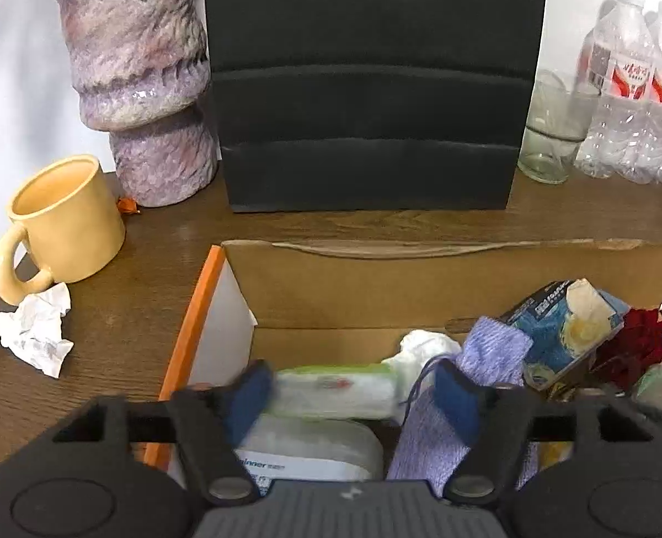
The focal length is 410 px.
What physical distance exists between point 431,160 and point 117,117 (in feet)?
0.886

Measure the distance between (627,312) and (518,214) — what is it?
0.571ft

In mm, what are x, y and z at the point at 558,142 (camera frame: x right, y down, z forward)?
(232, -130, 362)

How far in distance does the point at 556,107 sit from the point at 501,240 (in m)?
0.164

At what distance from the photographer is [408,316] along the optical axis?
0.254 m

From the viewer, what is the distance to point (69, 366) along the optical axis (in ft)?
0.823

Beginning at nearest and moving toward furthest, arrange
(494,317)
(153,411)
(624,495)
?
(624,495) < (153,411) < (494,317)

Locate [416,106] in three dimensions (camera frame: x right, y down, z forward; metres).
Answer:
(0.066, -0.129, 0.303)

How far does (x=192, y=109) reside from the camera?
1.171ft

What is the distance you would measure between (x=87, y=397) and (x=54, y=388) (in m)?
0.034

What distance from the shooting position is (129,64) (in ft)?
0.892

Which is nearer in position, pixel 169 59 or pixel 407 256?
pixel 407 256

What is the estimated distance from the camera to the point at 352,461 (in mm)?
150

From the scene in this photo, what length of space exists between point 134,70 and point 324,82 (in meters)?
0.155

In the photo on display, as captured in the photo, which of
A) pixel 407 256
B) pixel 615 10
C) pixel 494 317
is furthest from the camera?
pixel 615 10

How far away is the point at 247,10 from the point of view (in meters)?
0.255

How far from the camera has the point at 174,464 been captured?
0.454 feet

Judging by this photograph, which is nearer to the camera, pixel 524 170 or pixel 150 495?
pixel 150 495

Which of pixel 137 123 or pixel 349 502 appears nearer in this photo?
pixel 349 502

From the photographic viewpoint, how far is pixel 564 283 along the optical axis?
0.739 feet

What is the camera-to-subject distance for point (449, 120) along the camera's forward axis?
1.011 ft

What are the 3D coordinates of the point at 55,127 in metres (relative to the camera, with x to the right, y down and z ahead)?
(-0.369, -0.185, 0.436)

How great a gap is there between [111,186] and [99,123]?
0.117 metres
